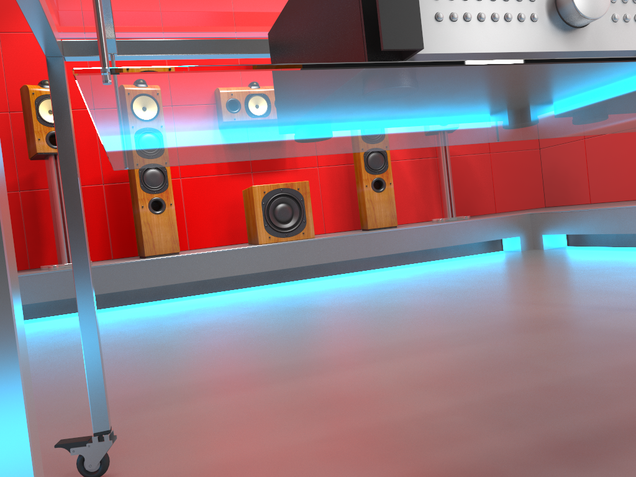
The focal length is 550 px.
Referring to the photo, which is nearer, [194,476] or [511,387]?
[194,476]

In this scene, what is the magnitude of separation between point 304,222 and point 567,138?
7.60ft

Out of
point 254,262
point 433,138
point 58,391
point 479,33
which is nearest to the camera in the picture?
point 479,33

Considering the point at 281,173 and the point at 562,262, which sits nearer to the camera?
the point at 562,262

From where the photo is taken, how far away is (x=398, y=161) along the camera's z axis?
14.1ft

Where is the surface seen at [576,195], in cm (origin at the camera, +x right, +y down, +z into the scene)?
(205, -34, 437)

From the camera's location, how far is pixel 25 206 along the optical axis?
3.50 meters

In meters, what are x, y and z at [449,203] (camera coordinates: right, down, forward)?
(0.92, -0.25, 3.86)

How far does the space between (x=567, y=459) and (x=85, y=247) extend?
76 centimetres

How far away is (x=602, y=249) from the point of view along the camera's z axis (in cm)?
328

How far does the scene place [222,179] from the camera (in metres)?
3.88

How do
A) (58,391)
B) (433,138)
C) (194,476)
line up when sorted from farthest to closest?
1. (58,391)
2. (433,138)
3. (194,476)

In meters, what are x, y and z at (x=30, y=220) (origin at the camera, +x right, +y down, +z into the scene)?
(-1.83, -0.11, 3.51)

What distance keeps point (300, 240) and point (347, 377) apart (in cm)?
201

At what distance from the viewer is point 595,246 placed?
3470mm

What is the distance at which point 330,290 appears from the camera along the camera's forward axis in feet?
9.17

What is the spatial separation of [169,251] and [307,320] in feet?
4.93

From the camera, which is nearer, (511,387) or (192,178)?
(511,387)

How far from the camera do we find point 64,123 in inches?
32.8

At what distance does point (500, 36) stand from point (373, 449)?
2.05 feet

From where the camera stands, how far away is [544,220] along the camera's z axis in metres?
3.60

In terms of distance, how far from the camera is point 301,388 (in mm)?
1206

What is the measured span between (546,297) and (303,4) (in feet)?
5.35
